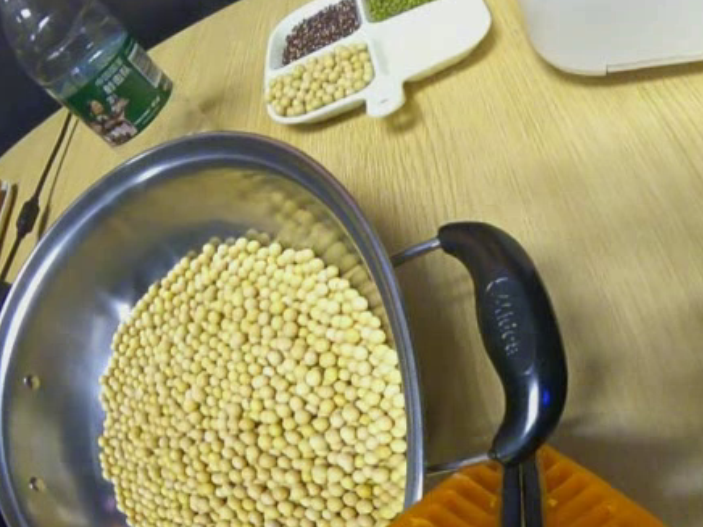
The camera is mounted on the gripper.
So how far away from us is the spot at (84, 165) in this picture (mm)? Approx. 411 mm
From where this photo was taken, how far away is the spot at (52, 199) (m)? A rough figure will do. Approx. 0.41 m
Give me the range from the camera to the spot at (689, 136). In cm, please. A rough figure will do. Approx. 17 cm
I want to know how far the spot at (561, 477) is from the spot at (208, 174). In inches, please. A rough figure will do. Approx. 7 in
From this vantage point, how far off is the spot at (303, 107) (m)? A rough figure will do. Approx. 0.26 m
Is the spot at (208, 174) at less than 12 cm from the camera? No
